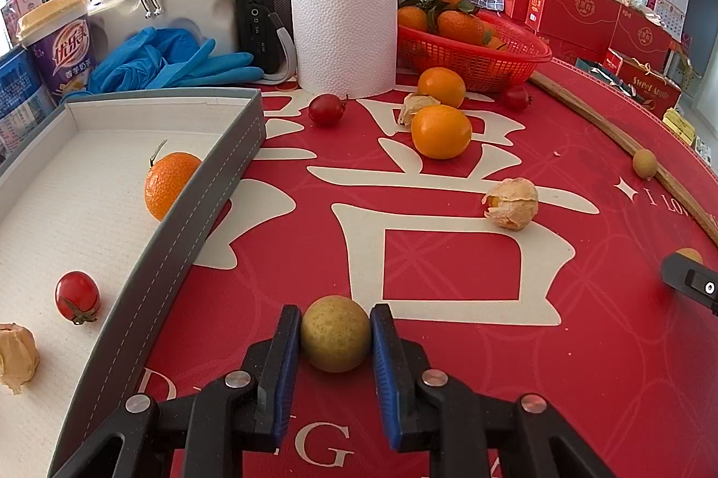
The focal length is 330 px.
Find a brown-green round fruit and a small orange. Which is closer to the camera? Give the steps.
Brown-green round fruit: pixel (334, 328), depth ≈ 10.6 cm
Small orange: pixel (440, 128), depth ≈ 17.3 cm
Comparison: 10.6 < 17.3
Closer: brown-green round fruit
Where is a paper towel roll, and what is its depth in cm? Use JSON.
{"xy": [343, 11], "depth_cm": 18.8}
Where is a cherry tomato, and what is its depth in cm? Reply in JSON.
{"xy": [78, 302], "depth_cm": 11.3}
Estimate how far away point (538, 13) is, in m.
0.949
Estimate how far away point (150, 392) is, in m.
0.109
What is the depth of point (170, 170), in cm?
14.0
